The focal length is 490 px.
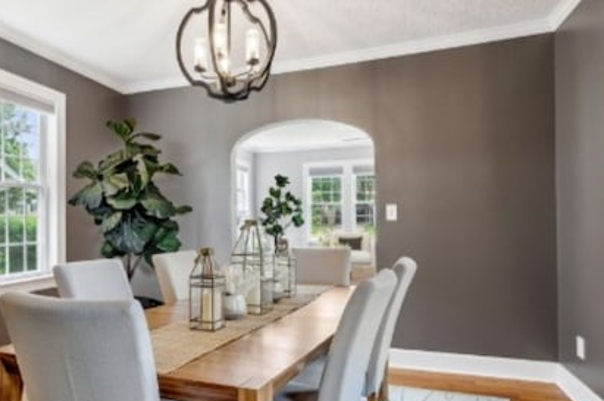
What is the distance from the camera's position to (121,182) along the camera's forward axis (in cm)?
361

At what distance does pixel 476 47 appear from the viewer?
3.86 m

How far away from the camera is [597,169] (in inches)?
117

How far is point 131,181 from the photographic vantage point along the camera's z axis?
3.70 meters

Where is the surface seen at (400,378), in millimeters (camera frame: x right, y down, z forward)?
(705, 1306, 3648)

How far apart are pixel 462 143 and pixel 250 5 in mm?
1874

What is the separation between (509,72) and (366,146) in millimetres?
5614

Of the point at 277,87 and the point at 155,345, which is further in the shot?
the point at 277,87

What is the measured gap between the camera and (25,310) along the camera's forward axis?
1157 millimetres

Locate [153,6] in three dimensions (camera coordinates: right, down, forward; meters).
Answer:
(-0.95, -1.24, 3.06)

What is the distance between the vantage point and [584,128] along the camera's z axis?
3.18 m

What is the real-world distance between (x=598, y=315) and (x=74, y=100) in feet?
13.4

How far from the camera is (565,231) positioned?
3535mm

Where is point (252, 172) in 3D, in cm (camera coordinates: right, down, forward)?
(-107, -57, 1015)

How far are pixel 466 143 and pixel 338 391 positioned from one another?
2.68m

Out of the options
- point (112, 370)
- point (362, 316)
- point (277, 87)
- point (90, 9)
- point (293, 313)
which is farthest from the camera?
point (277, 87)

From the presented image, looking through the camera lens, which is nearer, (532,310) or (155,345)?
(155,345)

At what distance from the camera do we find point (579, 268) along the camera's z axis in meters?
3.27

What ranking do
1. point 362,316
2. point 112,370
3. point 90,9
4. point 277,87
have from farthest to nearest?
point 277,87 > point 90,9 > point 362,316 > point 112,370

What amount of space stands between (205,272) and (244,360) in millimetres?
478

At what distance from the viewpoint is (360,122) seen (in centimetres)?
411

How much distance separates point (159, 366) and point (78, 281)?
3.03 ft

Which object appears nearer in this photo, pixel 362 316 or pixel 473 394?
pixel 362 316
